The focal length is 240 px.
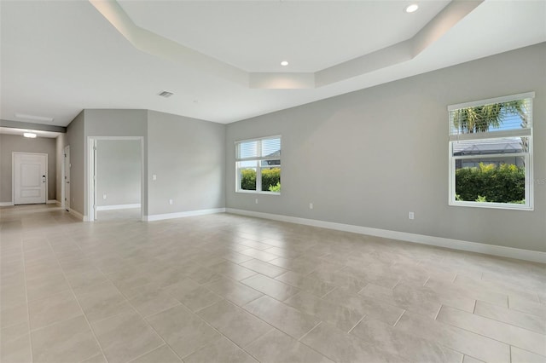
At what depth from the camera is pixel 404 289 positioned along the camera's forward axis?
244cm

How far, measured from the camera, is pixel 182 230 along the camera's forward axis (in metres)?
5.08

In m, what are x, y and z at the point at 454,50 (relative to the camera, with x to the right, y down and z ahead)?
(2.45, -1.77, 3.26)

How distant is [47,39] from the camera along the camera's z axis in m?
2.99

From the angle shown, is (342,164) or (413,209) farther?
(342,164)

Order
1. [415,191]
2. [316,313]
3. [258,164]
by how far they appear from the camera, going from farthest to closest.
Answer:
[258,164], [415,191], [316,313]

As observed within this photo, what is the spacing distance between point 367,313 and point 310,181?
12.1 feet

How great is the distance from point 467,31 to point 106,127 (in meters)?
7.29

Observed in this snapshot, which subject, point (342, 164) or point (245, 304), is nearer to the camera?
point (245, 304)

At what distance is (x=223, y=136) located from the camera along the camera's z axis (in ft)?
25.3

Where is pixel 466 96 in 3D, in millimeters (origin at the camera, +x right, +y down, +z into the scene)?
(2903, -1275, 3617)

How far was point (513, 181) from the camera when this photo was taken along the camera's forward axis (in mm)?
3367

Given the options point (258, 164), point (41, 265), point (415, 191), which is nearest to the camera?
point (41, 265)

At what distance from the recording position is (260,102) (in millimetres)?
5473

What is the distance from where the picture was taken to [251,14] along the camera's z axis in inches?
112

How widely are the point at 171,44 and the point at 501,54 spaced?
4663 mm

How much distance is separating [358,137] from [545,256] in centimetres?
306

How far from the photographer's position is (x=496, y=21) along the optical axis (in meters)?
2.69

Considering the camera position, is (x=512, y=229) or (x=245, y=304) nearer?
(x=245, y=304)

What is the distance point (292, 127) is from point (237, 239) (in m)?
3.02

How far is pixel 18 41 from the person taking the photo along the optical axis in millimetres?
3012

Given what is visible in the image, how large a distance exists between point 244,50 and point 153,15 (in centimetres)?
129

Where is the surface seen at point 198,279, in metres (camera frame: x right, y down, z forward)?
(-0.83, 1.09, 2.69)
